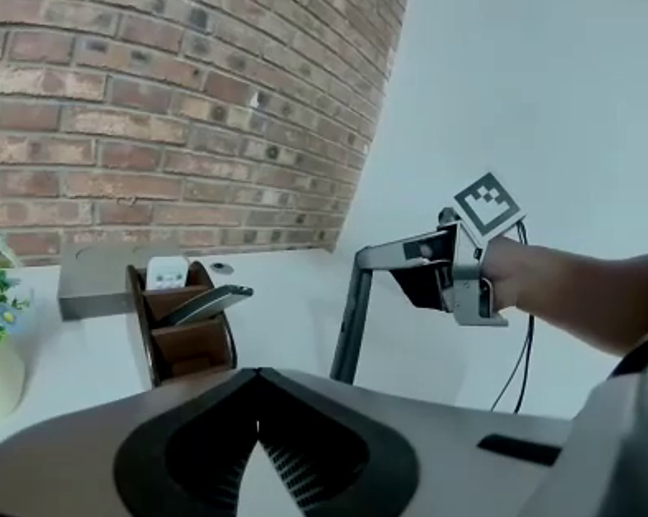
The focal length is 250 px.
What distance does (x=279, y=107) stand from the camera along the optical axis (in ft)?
1.825

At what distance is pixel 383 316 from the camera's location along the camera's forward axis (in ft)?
2.155

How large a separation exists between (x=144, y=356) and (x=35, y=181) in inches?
15.16

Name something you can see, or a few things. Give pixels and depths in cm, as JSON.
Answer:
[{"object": "container", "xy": [178, 335], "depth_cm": 24.1}, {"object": "remote", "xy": [211, 305], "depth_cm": 24.0}]

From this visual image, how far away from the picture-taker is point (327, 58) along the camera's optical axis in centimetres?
59.0

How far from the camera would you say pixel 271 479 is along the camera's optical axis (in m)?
0.217

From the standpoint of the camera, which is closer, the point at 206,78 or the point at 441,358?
the point at 206,78

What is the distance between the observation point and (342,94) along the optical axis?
0.695 metres

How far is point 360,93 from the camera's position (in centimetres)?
75.0

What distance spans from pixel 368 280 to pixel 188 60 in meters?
0.506

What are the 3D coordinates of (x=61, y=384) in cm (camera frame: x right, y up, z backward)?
(-29.2, -15.8, -16.9)

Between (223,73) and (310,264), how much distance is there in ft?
1.908

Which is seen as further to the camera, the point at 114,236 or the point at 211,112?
the point at 211,112

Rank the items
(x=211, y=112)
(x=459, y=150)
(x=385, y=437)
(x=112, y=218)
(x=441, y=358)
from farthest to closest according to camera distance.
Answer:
(x=459, y=150)
(x=441, y=358)
(x=211, y=112)
(x=112, y=218)
(x=385, y=437)

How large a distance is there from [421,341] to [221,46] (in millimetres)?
802

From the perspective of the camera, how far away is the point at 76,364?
0.200 meters

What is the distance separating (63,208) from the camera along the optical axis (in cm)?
28.7

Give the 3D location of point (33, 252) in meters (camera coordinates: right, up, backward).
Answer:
(-0.530, 0.007, -0.264)
